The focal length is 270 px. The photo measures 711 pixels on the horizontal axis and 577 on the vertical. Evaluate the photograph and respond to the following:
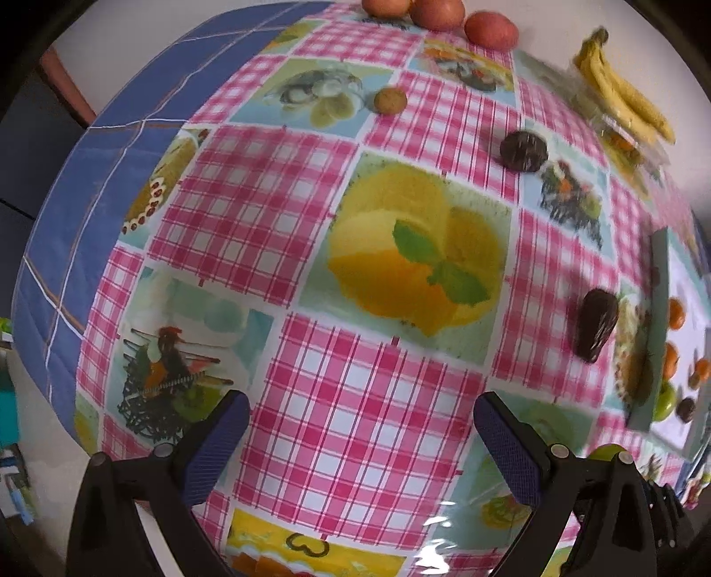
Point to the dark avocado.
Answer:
(597, 323)

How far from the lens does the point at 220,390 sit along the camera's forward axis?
13.8 centimetres

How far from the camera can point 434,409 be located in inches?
5.58

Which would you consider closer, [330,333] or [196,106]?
[330,333]

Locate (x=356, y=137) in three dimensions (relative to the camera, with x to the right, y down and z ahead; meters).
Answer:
(-0.002, -0.126, 0.167)

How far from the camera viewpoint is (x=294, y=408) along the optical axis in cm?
13.8

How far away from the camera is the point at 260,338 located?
144 millimetres

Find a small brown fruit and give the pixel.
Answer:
[390, 100]

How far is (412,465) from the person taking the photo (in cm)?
13.5

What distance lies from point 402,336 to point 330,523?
0.395ft

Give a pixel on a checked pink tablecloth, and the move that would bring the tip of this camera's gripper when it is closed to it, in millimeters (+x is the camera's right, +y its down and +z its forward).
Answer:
[337, 444], offset (-12, 37, 5)

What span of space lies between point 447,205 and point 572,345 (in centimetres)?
13.3

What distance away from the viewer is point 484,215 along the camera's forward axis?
16.1 centimetres

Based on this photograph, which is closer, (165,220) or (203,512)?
(203,512)

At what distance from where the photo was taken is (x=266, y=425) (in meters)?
0.135

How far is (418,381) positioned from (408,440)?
0.112 ft

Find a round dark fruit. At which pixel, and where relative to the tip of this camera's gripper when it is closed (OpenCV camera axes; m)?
(524, 150), offset (0.116, -0.149, 0.011)

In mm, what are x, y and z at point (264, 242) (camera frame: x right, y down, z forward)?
(-57, -42, 153)

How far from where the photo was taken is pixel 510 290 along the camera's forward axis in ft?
0.507

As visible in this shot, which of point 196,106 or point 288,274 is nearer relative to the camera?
point 288,274

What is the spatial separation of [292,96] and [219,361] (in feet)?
0.712
